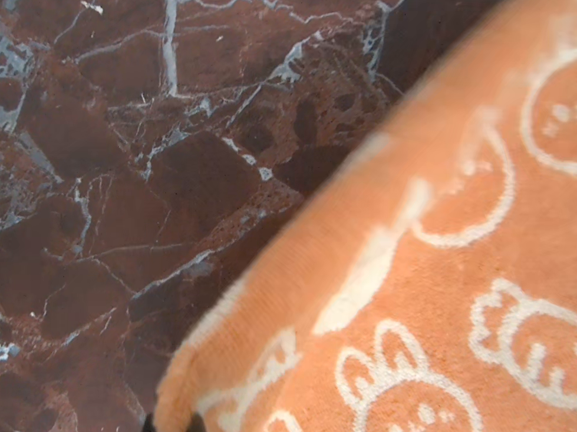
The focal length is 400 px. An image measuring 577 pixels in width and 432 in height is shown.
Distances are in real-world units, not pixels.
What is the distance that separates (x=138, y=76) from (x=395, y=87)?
4.56 inches

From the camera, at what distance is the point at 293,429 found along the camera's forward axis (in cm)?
16.9

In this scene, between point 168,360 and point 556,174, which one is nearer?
point 168,360

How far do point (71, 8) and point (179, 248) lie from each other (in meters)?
0.12

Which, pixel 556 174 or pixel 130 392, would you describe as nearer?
pixel 130 392

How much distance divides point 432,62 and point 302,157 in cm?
6.7

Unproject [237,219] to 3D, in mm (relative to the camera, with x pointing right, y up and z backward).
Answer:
(-24, -1, -182)

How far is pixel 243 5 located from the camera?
18.4 cm

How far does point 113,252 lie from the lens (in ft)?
0.57

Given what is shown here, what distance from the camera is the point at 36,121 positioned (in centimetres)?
16.8

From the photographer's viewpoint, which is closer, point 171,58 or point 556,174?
point 171,58

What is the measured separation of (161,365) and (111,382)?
1.00 inches

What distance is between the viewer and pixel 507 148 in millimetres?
197

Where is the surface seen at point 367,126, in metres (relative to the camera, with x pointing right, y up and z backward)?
(0.032, 0.037, -0.191)

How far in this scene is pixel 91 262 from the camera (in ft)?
0.56

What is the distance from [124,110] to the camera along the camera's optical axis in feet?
0.57

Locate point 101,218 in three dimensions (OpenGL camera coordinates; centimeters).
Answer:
(-8.8, -0.1, -17.2)

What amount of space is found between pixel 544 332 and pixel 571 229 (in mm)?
41

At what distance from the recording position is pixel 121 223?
0.17m

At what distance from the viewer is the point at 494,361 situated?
191 mm

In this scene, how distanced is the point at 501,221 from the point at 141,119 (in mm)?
160
